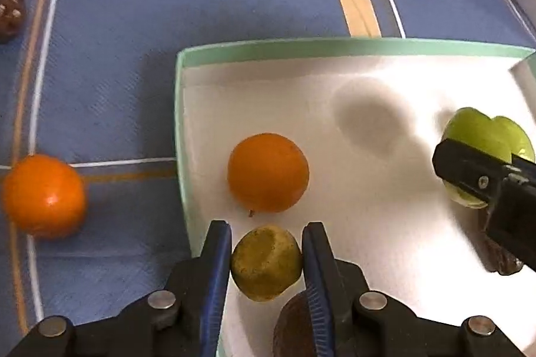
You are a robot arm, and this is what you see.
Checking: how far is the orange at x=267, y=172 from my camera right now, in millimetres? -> roughly 143mm
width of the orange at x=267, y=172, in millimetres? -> roughly 34mm
